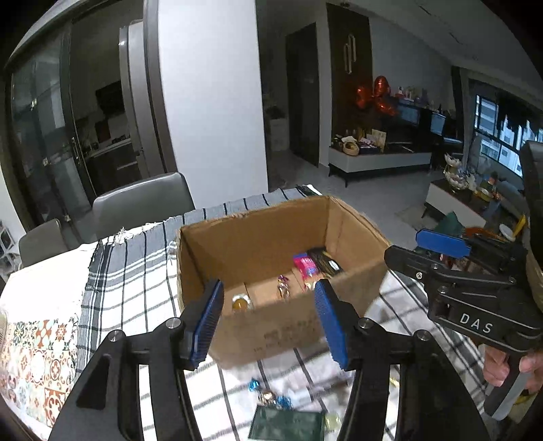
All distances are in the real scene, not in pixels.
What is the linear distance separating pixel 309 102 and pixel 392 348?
3047 mm

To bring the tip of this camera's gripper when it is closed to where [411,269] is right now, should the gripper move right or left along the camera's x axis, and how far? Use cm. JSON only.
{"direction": "right", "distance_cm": 10.0}

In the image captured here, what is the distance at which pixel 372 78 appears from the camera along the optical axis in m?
1.892

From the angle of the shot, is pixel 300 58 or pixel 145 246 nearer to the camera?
pixel 145 246

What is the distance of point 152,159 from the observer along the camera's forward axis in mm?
1234

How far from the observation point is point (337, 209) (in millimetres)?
306

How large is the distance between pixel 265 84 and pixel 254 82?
7.824ft

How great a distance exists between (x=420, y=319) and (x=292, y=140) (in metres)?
3.482

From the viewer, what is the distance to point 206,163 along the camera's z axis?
126.4cm

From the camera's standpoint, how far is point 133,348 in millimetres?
63

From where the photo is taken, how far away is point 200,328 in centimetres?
7.8

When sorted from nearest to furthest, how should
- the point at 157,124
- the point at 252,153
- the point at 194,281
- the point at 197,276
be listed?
the point at 194,281 < the point at 197,276 < the point at 157,124 < the point at 252,153

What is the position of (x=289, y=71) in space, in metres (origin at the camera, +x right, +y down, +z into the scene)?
(0.323, -2.529, 2.594)

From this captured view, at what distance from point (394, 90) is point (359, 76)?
29.00 inches

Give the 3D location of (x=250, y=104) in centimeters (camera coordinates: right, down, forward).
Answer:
(-11.7, -79.1, 113.2)

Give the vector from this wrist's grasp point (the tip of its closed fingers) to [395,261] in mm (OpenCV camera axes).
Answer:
(97, -11, 7)

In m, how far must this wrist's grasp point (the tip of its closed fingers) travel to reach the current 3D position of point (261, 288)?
0.235

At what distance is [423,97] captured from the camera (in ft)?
7.203

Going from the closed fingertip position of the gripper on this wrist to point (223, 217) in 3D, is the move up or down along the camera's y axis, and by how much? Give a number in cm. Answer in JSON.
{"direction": "up", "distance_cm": 5.3}

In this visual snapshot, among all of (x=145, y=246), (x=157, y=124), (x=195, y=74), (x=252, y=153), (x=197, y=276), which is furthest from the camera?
(x=252, y=153)

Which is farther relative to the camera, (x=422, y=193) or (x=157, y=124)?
(x=422, y=193)

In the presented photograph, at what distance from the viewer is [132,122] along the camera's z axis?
1101mm

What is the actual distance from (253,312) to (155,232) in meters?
0.476

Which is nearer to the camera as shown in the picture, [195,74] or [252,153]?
[195,74]

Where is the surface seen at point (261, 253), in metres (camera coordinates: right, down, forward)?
(-0.012, 0.035, 0.331)

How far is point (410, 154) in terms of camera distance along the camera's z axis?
2.332m

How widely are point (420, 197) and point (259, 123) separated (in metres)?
2.102
